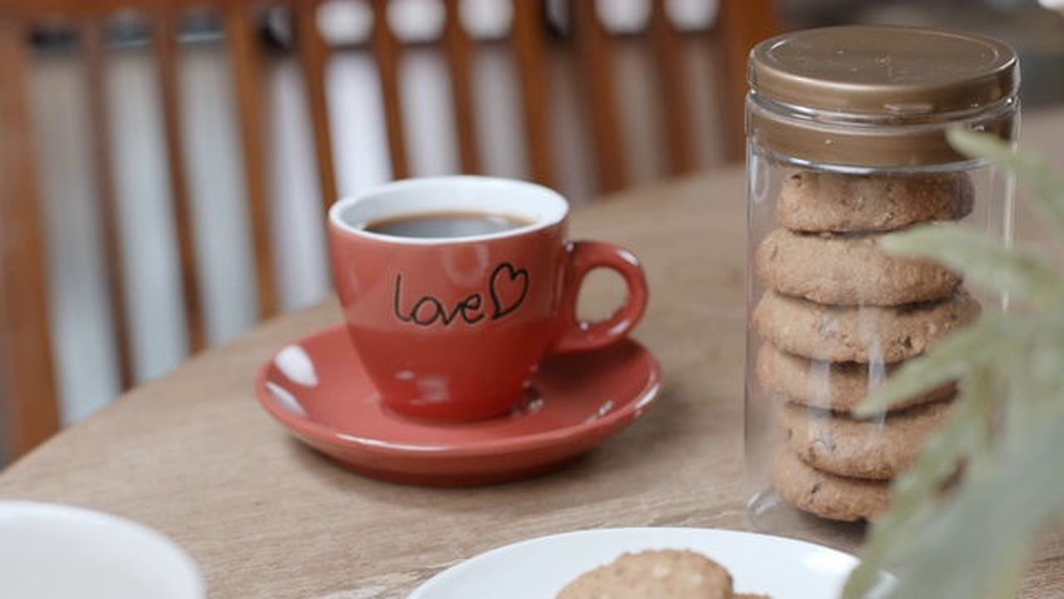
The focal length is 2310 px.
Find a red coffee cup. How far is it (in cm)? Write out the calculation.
Location: (466, 290)
Endpoints: (336, 283), (645, 303)
Size in pixels = √((645 - 336)² + (303 - 283)²) = 310 px
Real size ≈ 10.9 cm
Distance = focal length · real size / size in pixels = 2310 · 10.9 / 310 = 81.2 cm
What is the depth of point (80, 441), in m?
0.83
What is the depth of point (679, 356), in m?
0.91
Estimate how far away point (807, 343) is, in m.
0.73
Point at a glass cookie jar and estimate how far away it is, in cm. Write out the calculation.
Location: (837, 267)
Endpoints: (807, 536), (896, 27)
Size in pixels = √((896 - 807)² + (536 - 27)²) = 517 px
Real size ≈ 16.2 cm
Distance = focal length · real size / size in pixels = 2310 · 16.2 / 517 = 72.4 cm
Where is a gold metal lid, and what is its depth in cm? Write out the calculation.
Location: (878, 92)
Endpoints: (752, 99), (1018, 85)
Size in pixels = √((1018 - 752)² + (99 - 85)²) = 266 px
Real size ≈ 8.1 cm
Distance = focal length · real size / size in pixels = 2310 · 8.1 / 266 = 70.3 cm
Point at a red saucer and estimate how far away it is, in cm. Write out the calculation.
Location: (453, 450)
Endpoints: (266, 410), (639, 413)
Size in pixels = √((639 - 266)² + (413 - 410)²) = 373 px
Real size ≈ 13.3 cm
Distance = focal length · real size / size in pixels = 2310 · 13.3 / 373 = 82.4 cm
